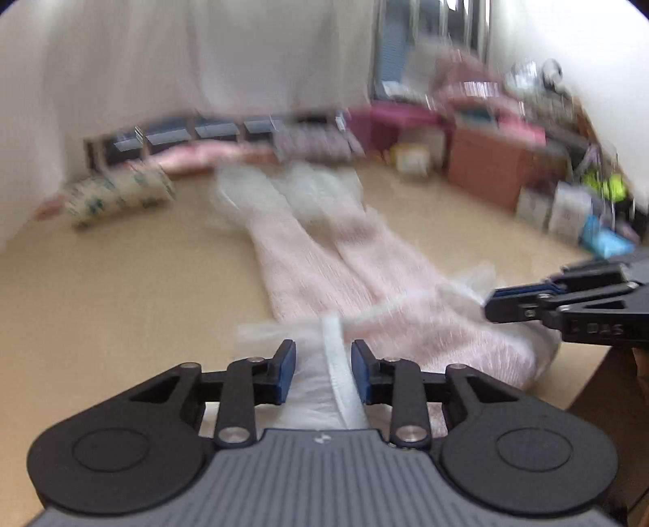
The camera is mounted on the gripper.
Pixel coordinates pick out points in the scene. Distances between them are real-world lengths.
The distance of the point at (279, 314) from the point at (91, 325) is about 6.5 in.
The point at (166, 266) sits 11.2 in from the camera.
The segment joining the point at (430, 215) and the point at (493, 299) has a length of 10.7 in.
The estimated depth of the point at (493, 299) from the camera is 7.7 in.
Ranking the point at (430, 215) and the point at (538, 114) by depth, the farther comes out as the point at (538, 114).
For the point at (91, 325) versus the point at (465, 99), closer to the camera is the point at (91, 325).
